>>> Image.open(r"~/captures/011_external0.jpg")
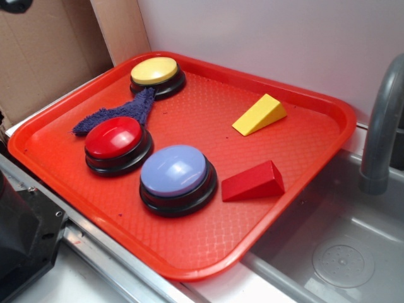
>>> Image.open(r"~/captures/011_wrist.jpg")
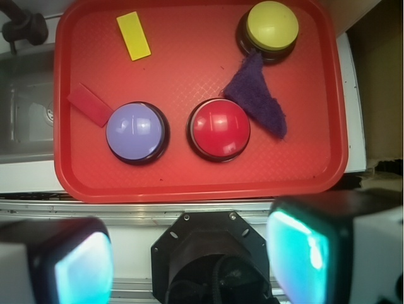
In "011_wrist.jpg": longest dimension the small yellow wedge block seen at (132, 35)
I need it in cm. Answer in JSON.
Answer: {"result_cm": 6.6}
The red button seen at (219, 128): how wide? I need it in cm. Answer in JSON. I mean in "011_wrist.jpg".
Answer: {"result_cm": 8.3}
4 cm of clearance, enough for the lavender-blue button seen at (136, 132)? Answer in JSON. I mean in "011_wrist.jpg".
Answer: {"result": false}
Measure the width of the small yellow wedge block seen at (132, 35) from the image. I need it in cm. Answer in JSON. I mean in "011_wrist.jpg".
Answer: {"result_cm": 3.1}
